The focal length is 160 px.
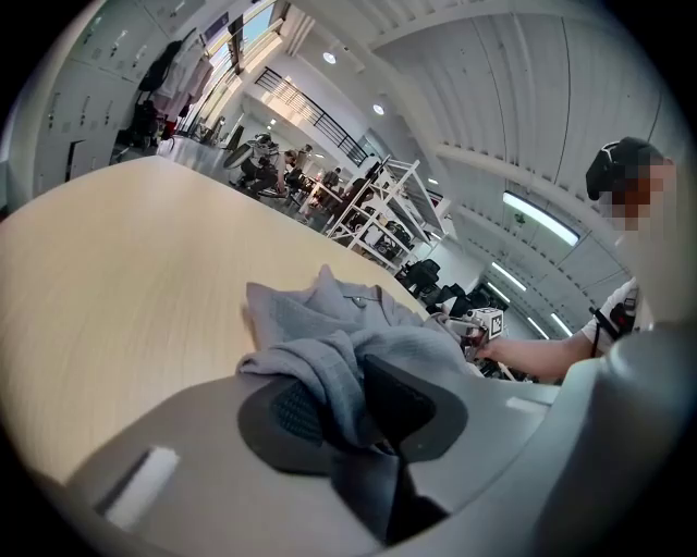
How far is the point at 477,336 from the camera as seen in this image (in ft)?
1.170

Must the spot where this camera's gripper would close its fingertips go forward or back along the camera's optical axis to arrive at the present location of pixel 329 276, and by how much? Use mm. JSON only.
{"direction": "forward", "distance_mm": 139}

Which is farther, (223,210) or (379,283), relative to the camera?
(379,283)

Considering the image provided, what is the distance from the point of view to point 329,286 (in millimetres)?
229

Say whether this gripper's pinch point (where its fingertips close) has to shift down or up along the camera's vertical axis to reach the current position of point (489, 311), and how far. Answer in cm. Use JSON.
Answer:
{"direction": "down", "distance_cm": 4.7}

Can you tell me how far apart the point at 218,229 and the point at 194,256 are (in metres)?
0.085

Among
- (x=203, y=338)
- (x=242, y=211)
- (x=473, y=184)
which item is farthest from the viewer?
(x=473, y=184)

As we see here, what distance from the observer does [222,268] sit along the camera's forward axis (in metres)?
0.147

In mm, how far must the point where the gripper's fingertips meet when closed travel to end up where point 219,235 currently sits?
222

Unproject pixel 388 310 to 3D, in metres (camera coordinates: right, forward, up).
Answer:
(0.087, 0.340, -0.075)

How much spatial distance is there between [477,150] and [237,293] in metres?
3.214

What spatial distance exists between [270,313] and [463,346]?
48.1cm

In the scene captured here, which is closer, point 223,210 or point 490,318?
point 223,210

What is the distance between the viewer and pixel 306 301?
7.12 inches

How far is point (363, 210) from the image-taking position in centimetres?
227.4

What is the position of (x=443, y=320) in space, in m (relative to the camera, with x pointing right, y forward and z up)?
(0.255, 0.390, -0.119)

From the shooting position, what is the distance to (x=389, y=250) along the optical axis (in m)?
2.979

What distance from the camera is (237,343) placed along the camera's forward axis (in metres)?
0.102

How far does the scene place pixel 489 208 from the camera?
8.706 feet

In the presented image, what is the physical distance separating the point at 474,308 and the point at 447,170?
2.774m

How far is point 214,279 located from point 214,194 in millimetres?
267

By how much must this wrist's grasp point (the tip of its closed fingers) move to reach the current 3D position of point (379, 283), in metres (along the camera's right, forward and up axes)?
(0.098, 0.423, 0.028)

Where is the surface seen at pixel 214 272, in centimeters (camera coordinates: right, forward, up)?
(-12.9, 13.4, 0.3)

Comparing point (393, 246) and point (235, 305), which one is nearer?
point (235, 305)

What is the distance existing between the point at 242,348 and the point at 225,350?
13 mm

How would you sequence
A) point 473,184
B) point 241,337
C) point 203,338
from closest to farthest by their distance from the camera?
point 203,338, point 241,337, point 473,184

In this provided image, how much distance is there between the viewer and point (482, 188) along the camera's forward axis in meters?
2.328
